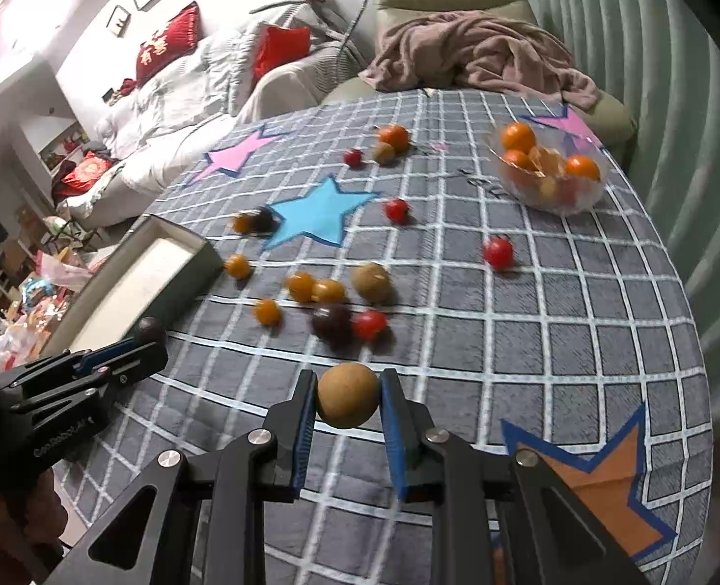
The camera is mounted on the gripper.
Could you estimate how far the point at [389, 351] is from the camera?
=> ~18.5cm.
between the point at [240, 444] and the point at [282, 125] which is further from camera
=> The point at [282, 125].
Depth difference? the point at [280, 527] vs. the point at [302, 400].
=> ~3.6cm.
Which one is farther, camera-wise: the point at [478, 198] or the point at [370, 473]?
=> The point at [478, 198].
